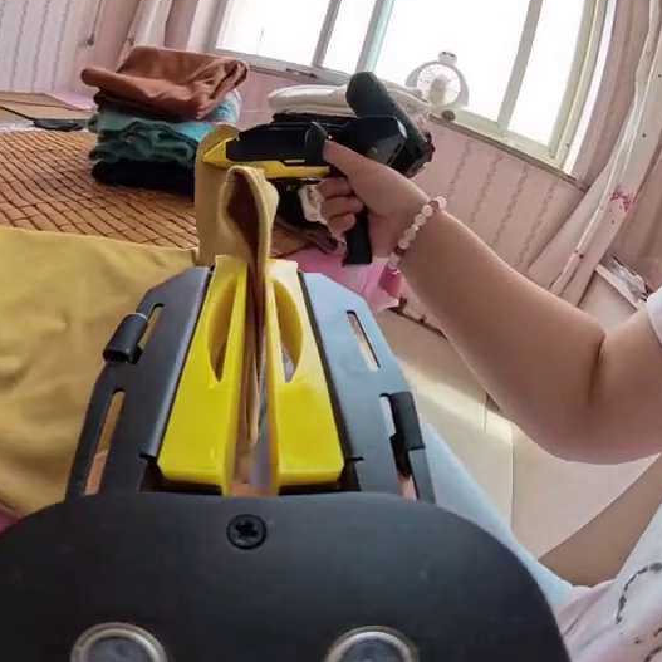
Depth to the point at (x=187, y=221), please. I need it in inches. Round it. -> The depth is 22 in.
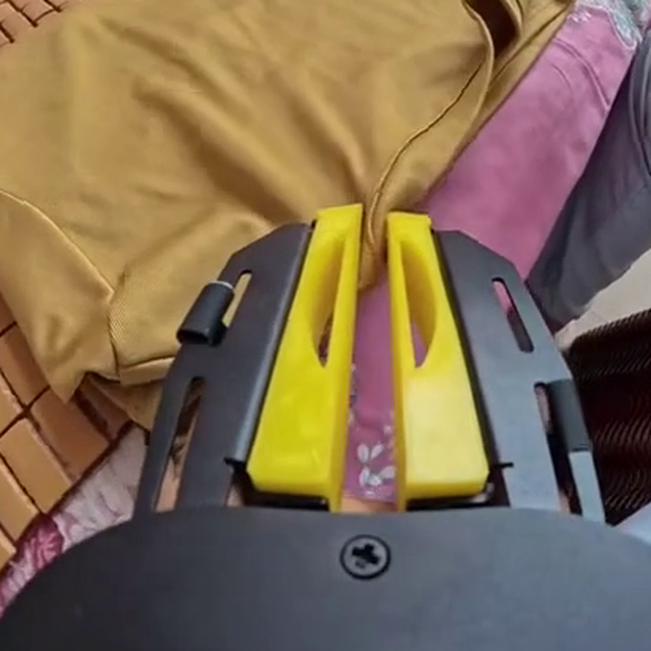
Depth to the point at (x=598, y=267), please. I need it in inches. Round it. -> The depth is 23 in.
